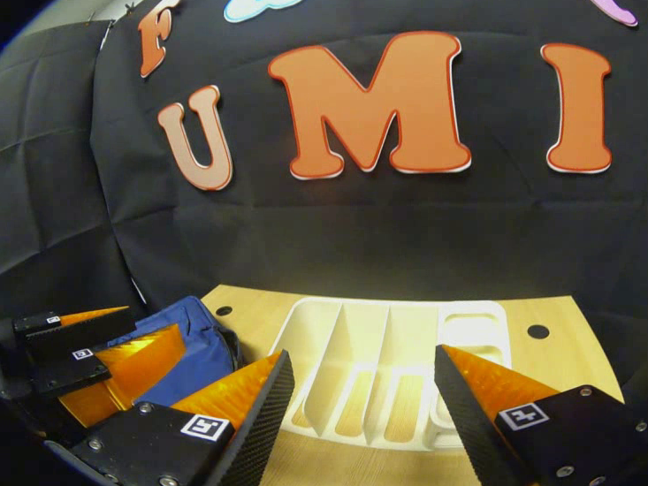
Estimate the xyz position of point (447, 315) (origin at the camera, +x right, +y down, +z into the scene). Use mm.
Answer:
(160, 111, 338)

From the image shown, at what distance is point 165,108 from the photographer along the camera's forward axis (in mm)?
594

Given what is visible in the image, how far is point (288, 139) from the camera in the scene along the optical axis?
1.679 ft

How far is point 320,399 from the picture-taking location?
1.227 feet

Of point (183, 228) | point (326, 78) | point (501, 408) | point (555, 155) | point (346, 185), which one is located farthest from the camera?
point (183, 228)

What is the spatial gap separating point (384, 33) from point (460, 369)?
494 mm

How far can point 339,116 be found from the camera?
43.9 centimetres

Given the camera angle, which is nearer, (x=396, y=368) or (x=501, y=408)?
(x=501, y=408)

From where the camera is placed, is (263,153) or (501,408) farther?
(263,153)

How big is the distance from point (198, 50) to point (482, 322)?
828 mm

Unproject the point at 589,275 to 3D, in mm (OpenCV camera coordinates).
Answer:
(529, 82, 382)

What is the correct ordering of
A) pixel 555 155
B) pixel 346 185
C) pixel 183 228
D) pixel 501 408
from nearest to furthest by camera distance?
pixel 501 408 → pixel 555 155 → pixel 346 185 → pixel 183 228

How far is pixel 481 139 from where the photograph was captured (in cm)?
36.3

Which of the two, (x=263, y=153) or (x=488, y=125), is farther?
(x=263, y=153)

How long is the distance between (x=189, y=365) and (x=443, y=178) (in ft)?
1.987

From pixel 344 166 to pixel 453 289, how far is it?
0.361 m

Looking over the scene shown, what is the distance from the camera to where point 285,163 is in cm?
54.6

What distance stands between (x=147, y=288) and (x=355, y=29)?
1.056m

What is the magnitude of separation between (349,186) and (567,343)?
1.848 feet

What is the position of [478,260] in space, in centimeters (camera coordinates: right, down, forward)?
(29.3, 4.0, 48.5)

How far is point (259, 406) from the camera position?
95mm

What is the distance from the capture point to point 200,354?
0.484 m

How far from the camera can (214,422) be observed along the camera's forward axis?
0.074 meters
